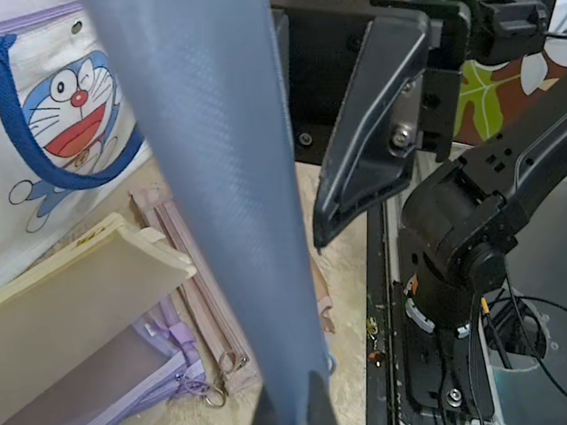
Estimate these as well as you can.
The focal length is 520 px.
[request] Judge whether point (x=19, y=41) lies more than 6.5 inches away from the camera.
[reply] yes
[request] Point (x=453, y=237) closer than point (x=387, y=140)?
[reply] no
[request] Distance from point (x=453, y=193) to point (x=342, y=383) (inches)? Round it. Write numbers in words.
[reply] seven inches
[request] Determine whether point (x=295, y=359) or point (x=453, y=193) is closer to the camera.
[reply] point (x=295, y=359)
